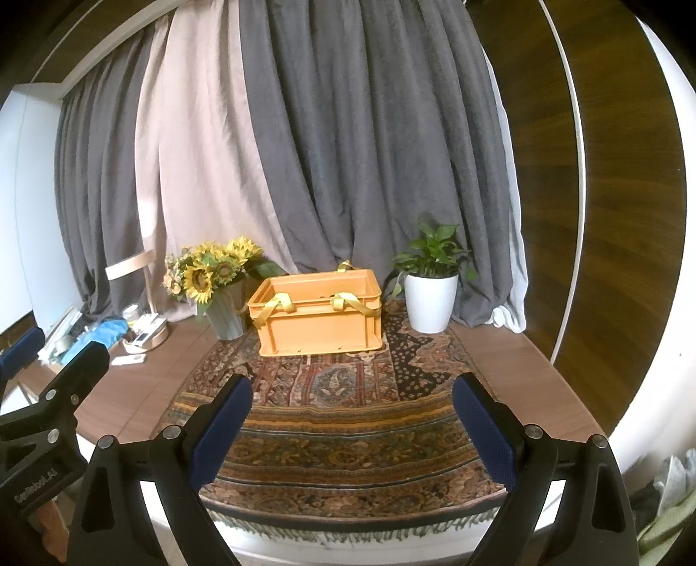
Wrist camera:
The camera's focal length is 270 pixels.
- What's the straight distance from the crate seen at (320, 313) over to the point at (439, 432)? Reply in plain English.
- roughly 33.8 centimetres
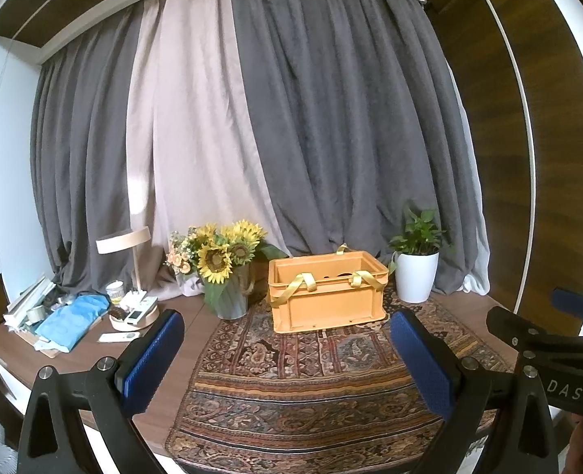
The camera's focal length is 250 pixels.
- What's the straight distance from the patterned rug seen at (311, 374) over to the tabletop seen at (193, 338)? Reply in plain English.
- roughly 32.8 centimetres
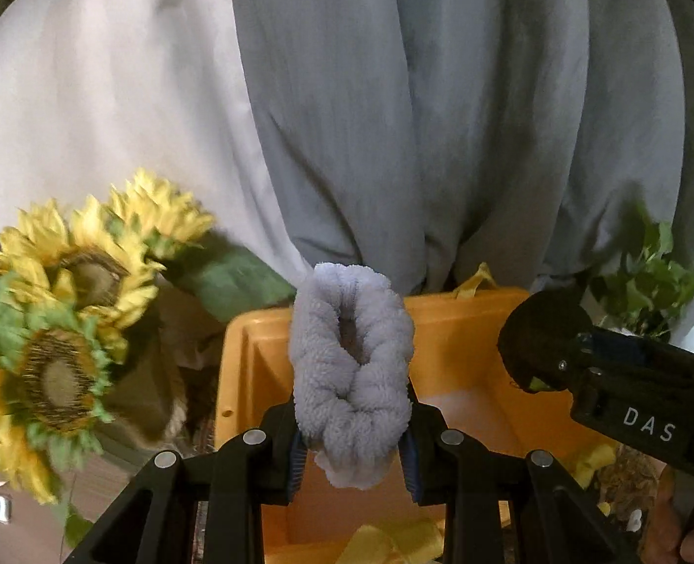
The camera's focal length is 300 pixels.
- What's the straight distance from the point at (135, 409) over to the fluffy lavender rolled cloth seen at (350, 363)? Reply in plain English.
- roughly 17.3 centimetres
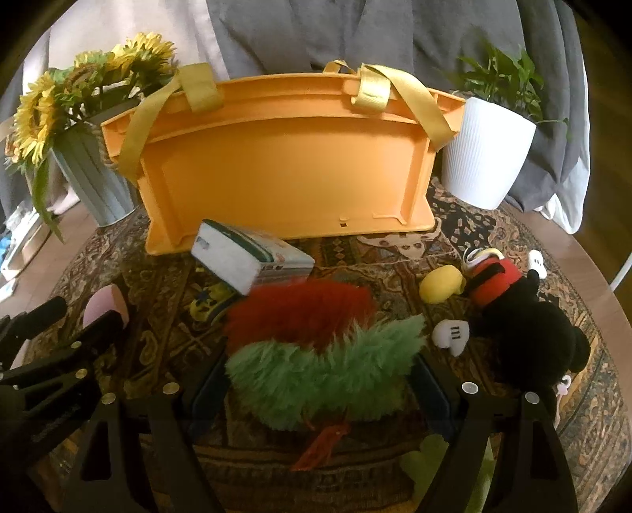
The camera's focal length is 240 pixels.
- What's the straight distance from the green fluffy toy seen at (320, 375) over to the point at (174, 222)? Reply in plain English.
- roughly 18.1 centimetres
